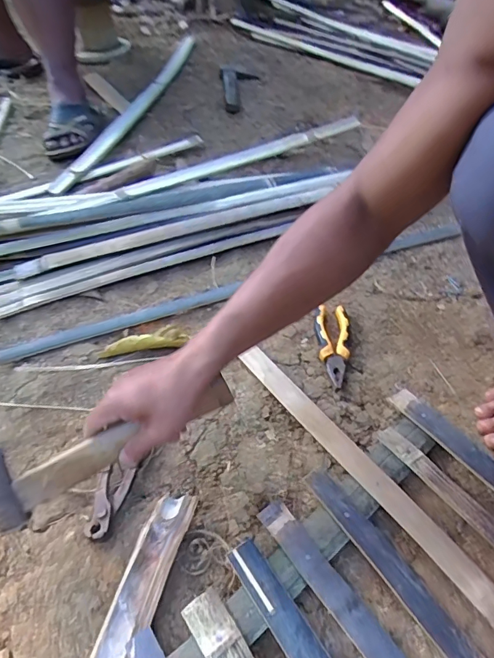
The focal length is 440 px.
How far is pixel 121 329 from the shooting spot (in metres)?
0.67

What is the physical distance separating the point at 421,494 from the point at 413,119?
0.39m

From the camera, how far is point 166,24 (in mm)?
1681

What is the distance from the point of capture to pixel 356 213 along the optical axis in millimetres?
410

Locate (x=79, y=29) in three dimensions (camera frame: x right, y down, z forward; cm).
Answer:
(-50.2, -90.1, 133.2)

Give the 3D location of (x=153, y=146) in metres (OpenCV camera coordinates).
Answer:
(-0.217, -0.423, 1.025)

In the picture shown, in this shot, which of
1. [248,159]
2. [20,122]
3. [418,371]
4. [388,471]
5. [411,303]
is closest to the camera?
[388,471]

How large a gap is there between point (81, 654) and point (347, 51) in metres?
1.59

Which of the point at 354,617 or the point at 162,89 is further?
the point at 162,89

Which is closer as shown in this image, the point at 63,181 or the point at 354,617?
the point at 354,617

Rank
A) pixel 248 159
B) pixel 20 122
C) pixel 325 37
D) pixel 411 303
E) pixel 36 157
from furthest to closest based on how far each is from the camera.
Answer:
1. pixel 325 37
2. pixel 20 122
3. pixel 36 157
4. pixel 248 159
5. pixel 411 303

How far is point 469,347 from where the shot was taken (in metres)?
0.65

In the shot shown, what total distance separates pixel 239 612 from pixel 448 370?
41.3cm

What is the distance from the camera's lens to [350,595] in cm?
41.5

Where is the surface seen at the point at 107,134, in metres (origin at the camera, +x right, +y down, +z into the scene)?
(-0.329, -0.458, 1.045)

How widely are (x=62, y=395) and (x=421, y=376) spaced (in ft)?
1.61

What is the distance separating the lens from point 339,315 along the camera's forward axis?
0.66 m

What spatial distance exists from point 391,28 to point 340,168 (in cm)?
116.0

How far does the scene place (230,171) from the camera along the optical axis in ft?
2.94

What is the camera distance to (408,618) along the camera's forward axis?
42.3 cm

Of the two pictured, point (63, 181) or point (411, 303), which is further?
point (63, 181)

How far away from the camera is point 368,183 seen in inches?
15.28

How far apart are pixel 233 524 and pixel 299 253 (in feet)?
0.99
